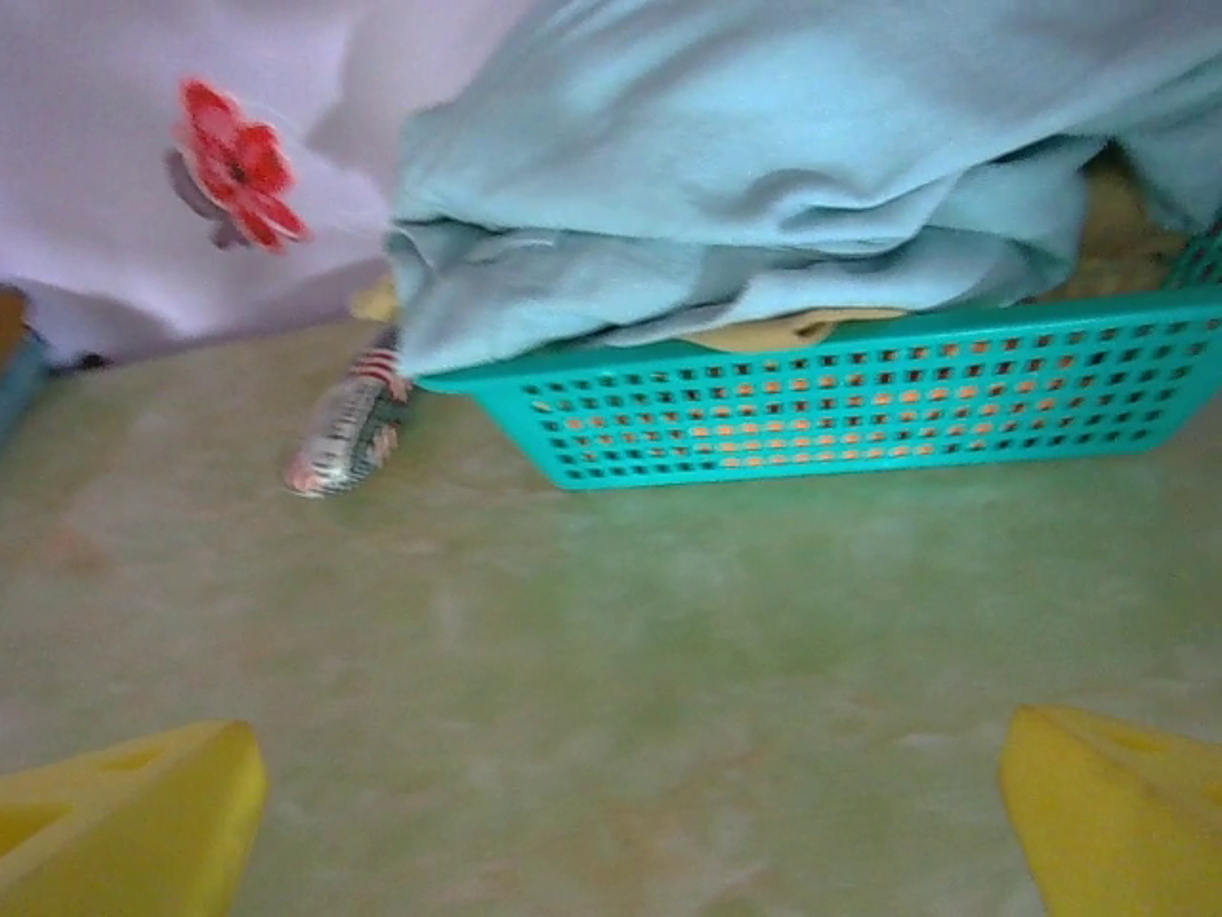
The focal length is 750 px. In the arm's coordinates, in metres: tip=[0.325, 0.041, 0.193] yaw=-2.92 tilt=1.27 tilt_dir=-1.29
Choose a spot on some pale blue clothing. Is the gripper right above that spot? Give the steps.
Pale blue clothing: pixel (802, 155)
Where the gripper would land: below the image
Offset right in the image ≈ 0.059 m
Offset up in the image ≈ 0.195 m
Image right, in the arm's axes = (cos(yaw), sin(yaw)) = (cos(-2.92), sin(-2.92)) = (-0.976, -0.220)
Image up, in the arm's axes = (-sin(yaw), cos(yaw)) = (0.220, -0.976)
Move = offset right × image right + offset up × image up = 0.059 × (-0.976, -0.220) + 0.195 × (0.220, -0.976) = (-0.015, -0.203) m
Target = tip + move = (0.325, 0.041) + (-0.015, -0.203) = (0.310, -0.162) m
Distance to move = √((-0.015)² + (-0.203)²) = 0.204 m
Lined up (within 0.02 m)? 0.204 ≥ 0.02, so no
